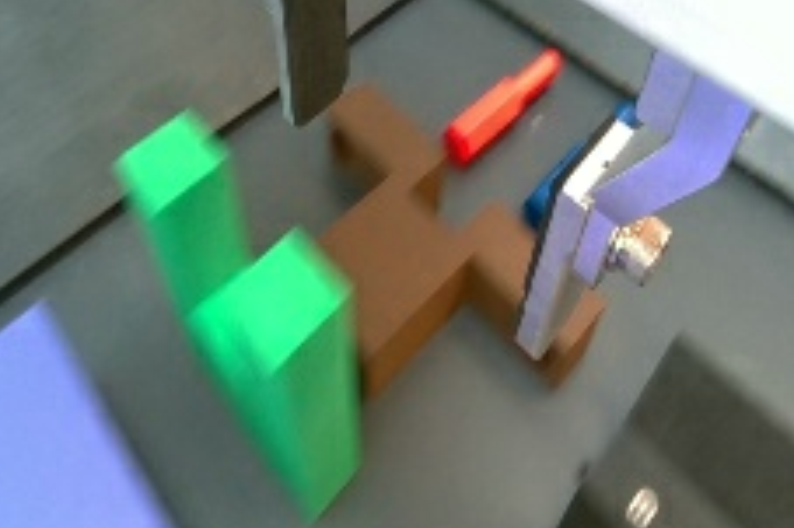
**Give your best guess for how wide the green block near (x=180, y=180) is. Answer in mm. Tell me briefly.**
The green block near (x=180, y=180) is approximately 34 mm in width.

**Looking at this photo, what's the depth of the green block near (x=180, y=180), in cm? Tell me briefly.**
Measured from the camera, the green block near (x=180, y=180) is 20.3 cm away.

